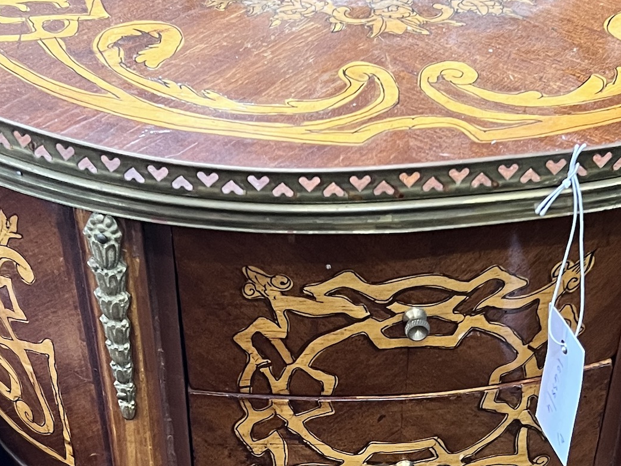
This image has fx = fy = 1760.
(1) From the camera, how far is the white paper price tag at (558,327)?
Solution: 964 mm
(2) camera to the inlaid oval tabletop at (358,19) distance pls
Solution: 1056 mm
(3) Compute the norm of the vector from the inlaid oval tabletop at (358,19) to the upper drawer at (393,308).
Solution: 210 mm
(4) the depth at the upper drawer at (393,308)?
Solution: 947 mm
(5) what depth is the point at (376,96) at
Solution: 972 mm
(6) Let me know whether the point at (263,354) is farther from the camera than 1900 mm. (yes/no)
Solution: no
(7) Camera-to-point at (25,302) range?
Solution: 1000 mm
